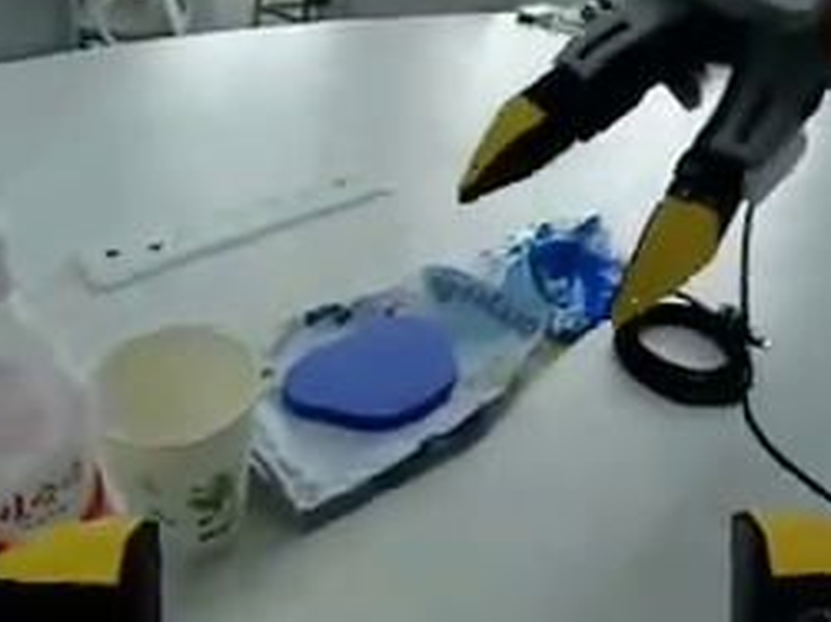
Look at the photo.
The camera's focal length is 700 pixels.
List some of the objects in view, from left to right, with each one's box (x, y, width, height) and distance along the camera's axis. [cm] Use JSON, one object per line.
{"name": "white power strip", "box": [73, 176, 316, 113], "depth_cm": 44.6}
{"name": "paper cup", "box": [93, 326, 170, 226], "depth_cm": 24.4}
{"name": "blue oval object", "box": [279, 313, 180, 119], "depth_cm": 38.6}
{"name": "blue plastic wrapper", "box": [475, 216, 150, 127], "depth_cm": 52.2}

